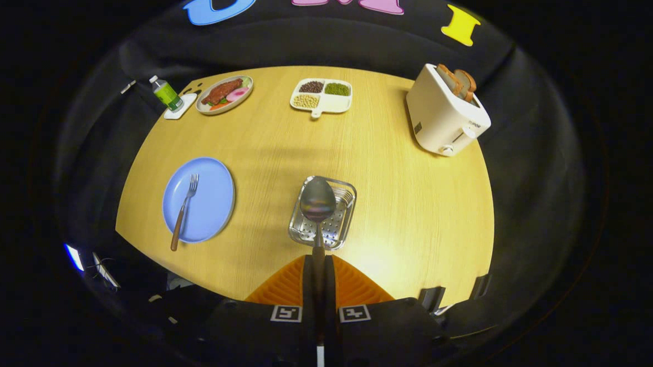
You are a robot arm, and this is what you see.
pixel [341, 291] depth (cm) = 8
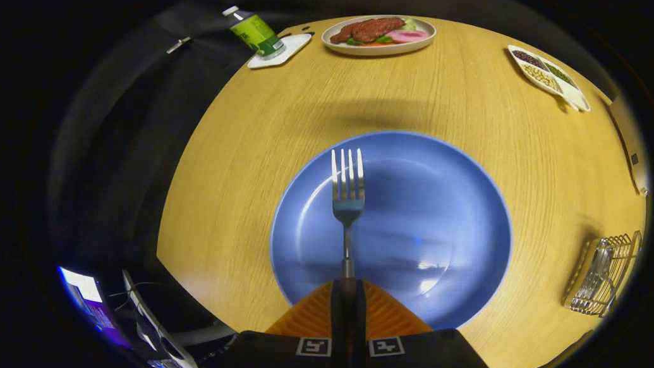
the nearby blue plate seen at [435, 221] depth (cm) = 16
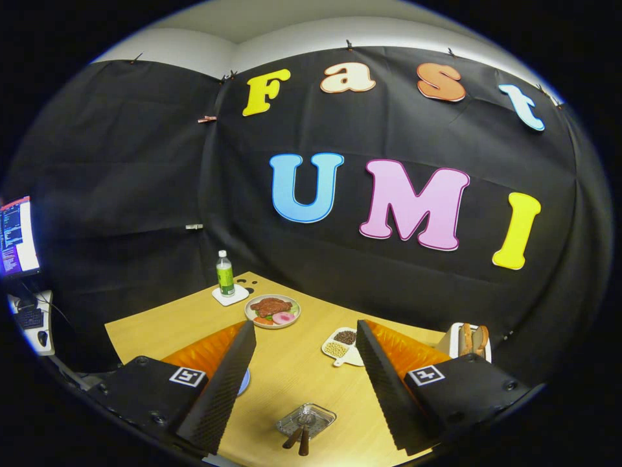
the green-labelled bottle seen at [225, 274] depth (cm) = 79
